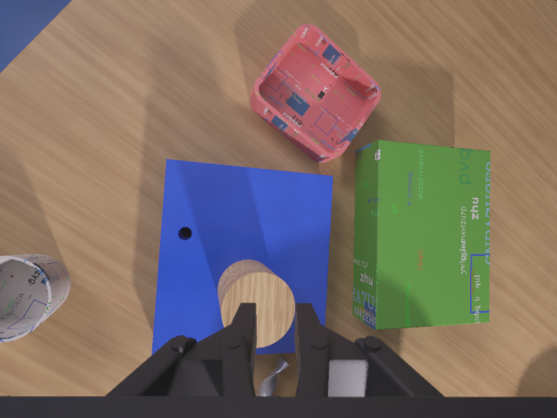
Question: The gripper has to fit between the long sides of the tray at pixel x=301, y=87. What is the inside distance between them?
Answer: 66 mm

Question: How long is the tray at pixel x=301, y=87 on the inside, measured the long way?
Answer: 74 mm

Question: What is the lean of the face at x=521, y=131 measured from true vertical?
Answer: 90°

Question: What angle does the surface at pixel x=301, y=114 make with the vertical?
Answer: 90°

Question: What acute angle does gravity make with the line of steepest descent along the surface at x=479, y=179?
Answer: 90°

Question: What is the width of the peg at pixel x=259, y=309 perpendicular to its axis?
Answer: 39 mm

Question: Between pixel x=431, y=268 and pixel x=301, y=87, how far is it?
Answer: 169 mm

